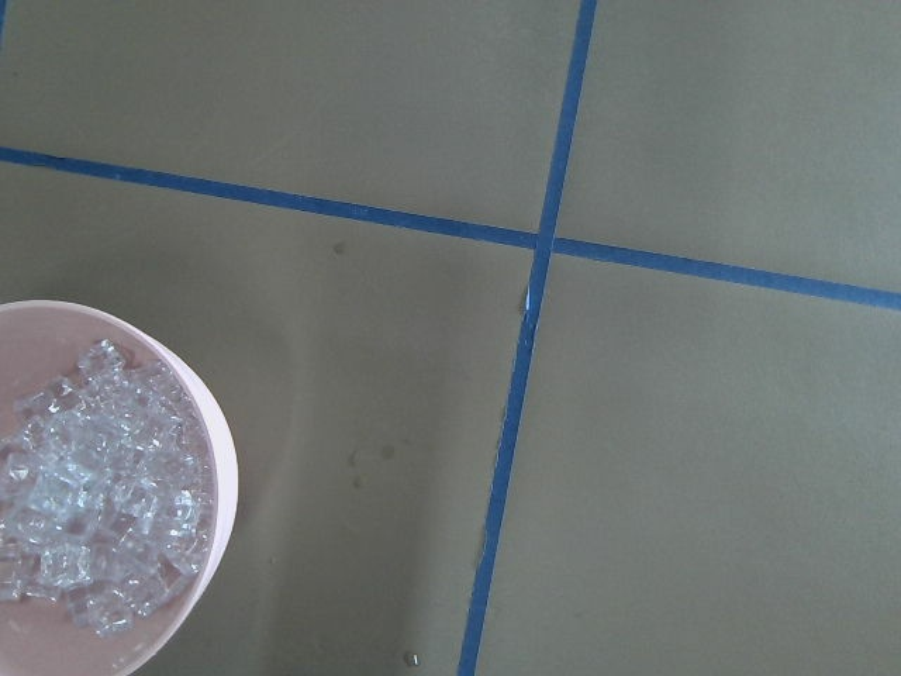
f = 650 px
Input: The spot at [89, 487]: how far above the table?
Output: ~5.5 cm
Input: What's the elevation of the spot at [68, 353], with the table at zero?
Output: ~4.3 cm
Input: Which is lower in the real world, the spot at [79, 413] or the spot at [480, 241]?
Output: the spot at [480, 241]
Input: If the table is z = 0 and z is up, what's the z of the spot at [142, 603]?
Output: ~4.4 cm
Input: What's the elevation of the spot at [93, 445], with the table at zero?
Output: ~5.2 cm
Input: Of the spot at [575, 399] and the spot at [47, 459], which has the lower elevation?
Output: the spot at [575, 399]
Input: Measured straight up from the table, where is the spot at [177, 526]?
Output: ~4.8 cm
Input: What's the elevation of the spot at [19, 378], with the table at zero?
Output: ~4.0 cm
